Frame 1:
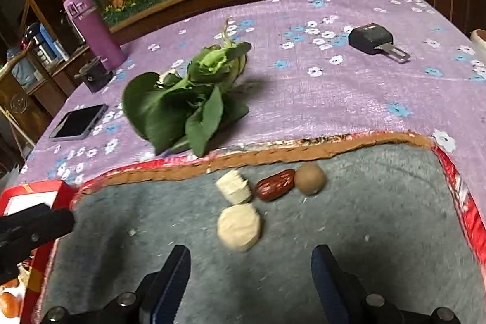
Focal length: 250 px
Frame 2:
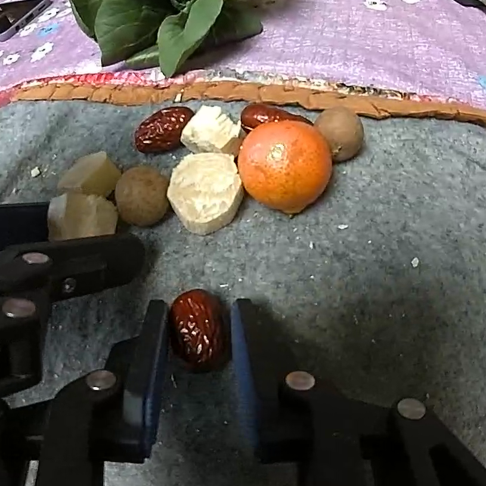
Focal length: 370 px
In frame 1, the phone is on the left.
